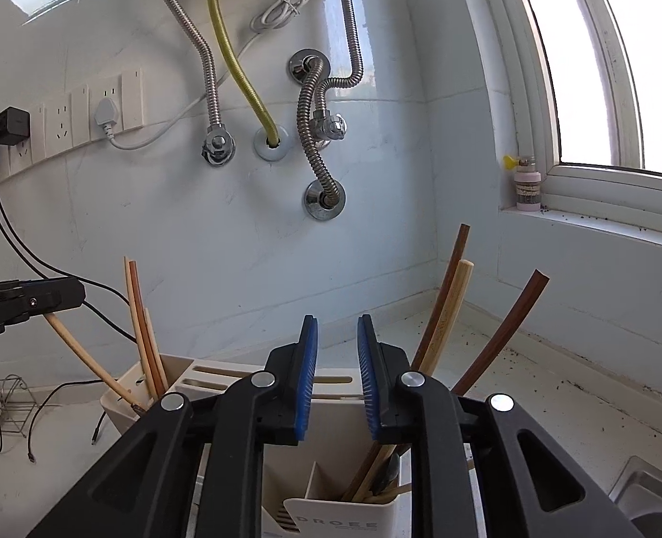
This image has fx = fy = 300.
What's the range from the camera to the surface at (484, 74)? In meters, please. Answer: Around 0.327 meters
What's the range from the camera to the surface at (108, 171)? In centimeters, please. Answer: Around 31.0 centimeters
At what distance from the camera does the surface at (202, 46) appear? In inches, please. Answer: Around 11.0 inches
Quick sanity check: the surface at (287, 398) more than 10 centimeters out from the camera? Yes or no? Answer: No
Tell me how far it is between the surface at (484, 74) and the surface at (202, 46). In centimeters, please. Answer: Around 40.3 centimeters
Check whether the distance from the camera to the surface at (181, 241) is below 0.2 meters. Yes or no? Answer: No
